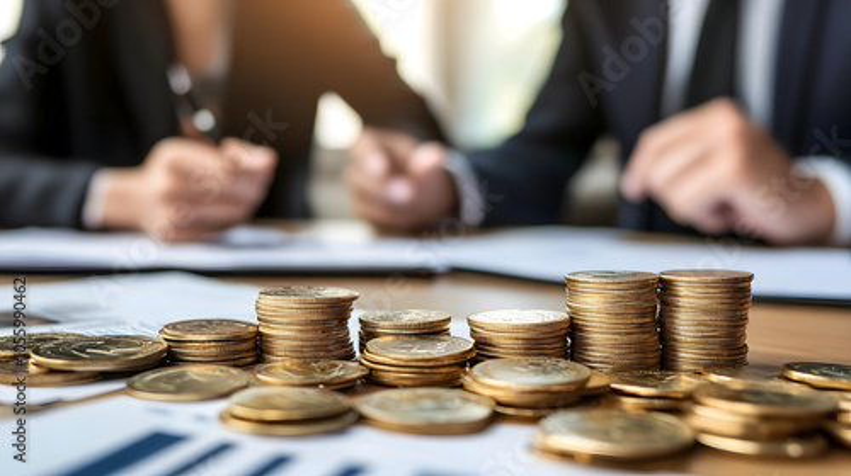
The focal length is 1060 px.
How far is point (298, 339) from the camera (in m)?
0.218
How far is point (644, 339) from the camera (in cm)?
21.0
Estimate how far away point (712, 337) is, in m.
0.209
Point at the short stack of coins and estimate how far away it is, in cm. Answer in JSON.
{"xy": [761, 419], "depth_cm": 17.5}
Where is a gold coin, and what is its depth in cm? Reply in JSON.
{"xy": [613, 434], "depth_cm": 17.3}
